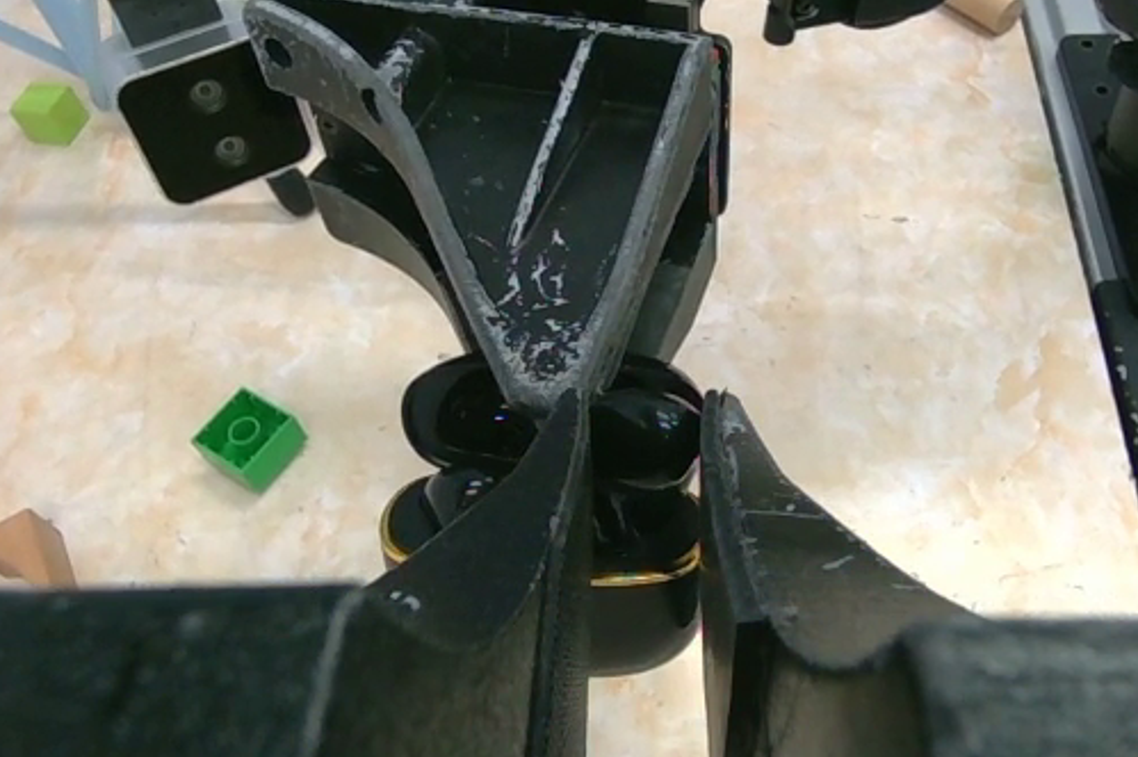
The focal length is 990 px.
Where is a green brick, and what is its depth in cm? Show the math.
Pixel: (249, 441)
Edges: (221, 410), (282, 471)
Span in pixels = sqrt((282 - 221)^2 + (471 - 410)^2) = 86 px
Real span: about 3.9 cm
Depth = focal length * real span / span in pixels = 990 * 3.9 / 86 = 44.9 cm
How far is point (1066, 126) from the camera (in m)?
0.535
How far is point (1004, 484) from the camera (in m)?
0.408
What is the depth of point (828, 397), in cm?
43.9
